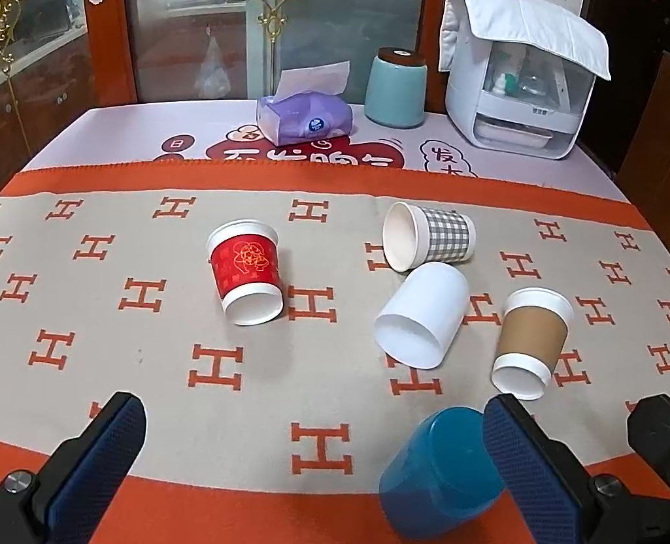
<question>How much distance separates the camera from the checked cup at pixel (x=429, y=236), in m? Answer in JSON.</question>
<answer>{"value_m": 0.400}</answer>
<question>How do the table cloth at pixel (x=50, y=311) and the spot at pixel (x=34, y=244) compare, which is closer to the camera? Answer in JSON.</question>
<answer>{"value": "table cloth at pixel (x=50, y=311)"}</answer>
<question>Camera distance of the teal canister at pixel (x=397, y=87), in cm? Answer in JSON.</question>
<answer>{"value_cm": 65.8}</answer>
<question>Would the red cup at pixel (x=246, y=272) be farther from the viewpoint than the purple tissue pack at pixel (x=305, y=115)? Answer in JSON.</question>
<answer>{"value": false}</answer>
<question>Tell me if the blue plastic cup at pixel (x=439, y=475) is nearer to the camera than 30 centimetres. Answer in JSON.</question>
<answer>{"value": true}</answer>
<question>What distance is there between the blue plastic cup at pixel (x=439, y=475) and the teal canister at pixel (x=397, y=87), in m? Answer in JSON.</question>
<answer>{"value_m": 0.641}</answer>
